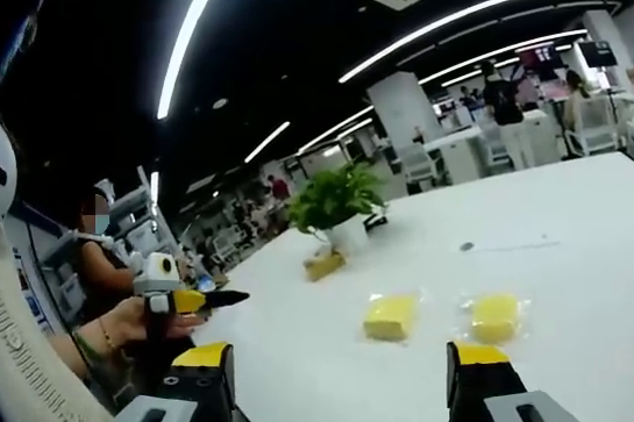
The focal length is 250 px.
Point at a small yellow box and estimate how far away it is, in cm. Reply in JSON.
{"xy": [390, 317], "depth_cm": 42.6}
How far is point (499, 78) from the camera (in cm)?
178.5
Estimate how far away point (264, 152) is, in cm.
559.5
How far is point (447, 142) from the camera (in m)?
2.854
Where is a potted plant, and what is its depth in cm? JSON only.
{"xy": [328, 207], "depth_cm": 76.6}
